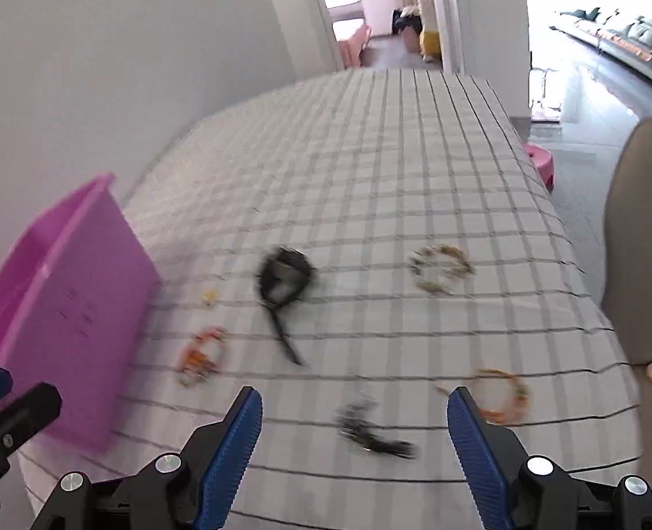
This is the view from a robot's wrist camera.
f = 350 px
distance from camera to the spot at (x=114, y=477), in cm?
roughly 30.0 centimetres
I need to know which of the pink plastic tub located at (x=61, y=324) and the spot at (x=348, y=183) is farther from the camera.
the spot at (x=348, y=183)
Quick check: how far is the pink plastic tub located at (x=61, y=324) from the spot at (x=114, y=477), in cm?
roughly 18.5 centimetres
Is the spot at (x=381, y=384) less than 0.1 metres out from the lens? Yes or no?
no
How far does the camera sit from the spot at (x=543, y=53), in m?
roughly 3.462 metres
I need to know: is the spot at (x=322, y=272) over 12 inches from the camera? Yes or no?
yes
